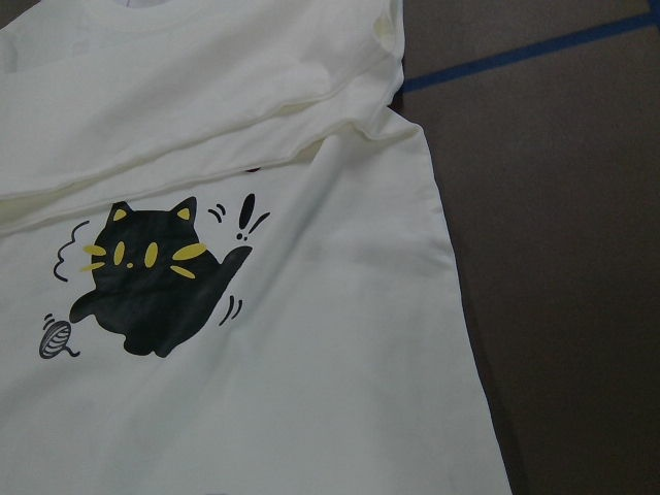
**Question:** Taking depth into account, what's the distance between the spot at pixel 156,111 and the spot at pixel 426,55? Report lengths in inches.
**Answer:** 8.8

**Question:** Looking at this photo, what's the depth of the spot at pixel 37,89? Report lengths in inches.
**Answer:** 17.8

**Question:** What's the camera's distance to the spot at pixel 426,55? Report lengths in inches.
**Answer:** 13.6

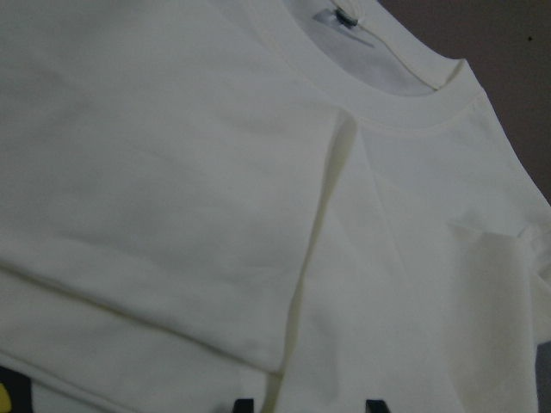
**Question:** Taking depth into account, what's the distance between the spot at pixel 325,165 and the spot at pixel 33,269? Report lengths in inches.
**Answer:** 5.2

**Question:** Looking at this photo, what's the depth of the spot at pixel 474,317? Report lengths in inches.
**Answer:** 8.9

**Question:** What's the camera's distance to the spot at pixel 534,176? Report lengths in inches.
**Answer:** 11.7

